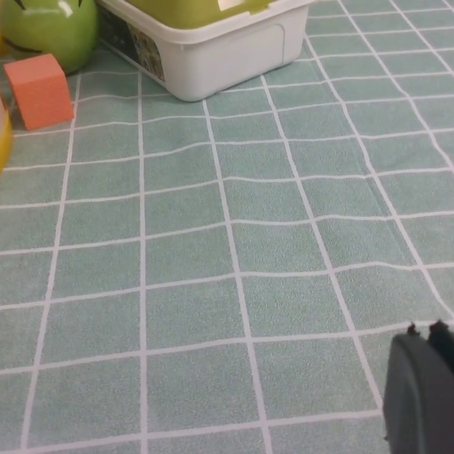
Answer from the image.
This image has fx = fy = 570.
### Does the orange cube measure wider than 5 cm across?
Nope

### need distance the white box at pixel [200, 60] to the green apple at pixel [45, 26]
11 cm

